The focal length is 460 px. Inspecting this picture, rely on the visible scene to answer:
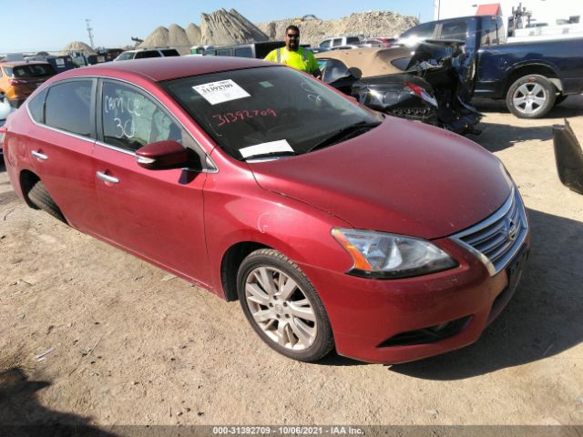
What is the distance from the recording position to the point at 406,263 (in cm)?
213

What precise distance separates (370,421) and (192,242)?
4.68 feet

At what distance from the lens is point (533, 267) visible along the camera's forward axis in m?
3.36

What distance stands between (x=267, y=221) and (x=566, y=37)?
8066 mm

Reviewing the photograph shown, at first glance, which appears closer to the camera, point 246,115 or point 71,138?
point 246,115

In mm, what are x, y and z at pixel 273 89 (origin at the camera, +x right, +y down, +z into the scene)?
(-128, -930, 3316)

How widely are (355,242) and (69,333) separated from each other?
212 cm

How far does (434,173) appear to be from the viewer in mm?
2602

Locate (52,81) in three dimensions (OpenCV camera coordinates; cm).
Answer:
(-208, -119, 400)

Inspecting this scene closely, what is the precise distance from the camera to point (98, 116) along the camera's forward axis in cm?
334

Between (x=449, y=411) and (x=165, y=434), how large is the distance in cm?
140

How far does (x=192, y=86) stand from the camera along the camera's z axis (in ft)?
9.96

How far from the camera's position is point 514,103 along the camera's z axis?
8.19 metres

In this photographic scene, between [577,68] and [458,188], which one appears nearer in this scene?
[458,188]

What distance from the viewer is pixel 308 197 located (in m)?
2.31

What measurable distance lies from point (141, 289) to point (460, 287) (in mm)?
2407

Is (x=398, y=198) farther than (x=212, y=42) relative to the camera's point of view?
No

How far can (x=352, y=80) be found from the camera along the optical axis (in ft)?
21.4

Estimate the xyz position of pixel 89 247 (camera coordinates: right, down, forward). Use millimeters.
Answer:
(-1902, 271, 4332)

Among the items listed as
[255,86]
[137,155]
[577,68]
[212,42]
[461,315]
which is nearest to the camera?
[461,315]

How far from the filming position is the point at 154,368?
2.71m

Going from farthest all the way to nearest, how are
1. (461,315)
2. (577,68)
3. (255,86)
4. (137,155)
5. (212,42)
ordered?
(212,42) > (577,68) > (255,86) > (137,155) > (461,315)

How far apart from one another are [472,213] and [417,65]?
4.72m
